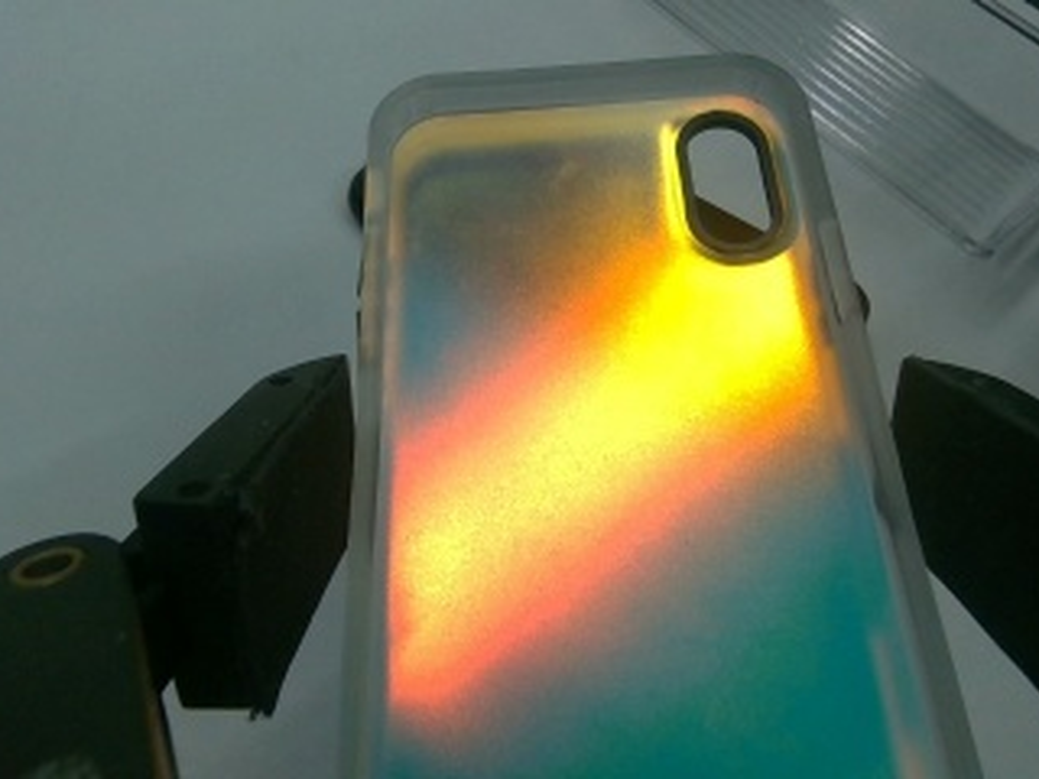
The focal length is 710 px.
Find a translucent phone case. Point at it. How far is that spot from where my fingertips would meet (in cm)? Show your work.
Where the fingertips would meet: at (611, 402), depth ~ 11.2 cm
Translucent phone case: at (621, 488), depth ~ 8.1 cm
Forward = object depth - fingertip depth = 8.1 - 11.2 = -3.1 cm
Right of the fingertips ~ -0.2 cm
Down from the fingertips ~ 0.9 cm
Straight-line distance = sqrt(forward**2 + right**2 + down**2) = sqrt((-3.1)**2 + (-0.2)**2 + 0.9**2) = 3.2 cm
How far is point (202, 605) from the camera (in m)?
0.07
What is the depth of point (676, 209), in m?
0.10
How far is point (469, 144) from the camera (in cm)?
10.2
